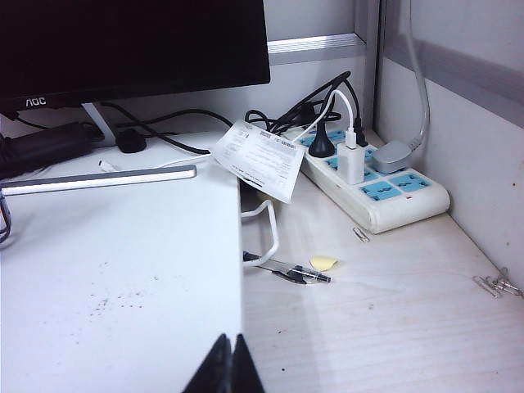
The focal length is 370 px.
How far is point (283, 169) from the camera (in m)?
0.457
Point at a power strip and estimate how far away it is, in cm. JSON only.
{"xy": [377, 185], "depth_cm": 42.6}
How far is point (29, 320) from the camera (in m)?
0.257
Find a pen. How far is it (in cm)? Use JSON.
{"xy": [295, 273], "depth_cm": 35.3}
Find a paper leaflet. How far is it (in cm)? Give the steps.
Location: (259, 160)
Edge pixels: (217, 141), (296, 175)
Size in the image = sqrt((296 - 217)^2 + (175 - 141)^2) = 86 px
Real size: about 10.5 cm
Depth = focal length * real size / size in the image = 370 * 10.5 / 86 = 45.2 cm
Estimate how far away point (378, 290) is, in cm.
33.4
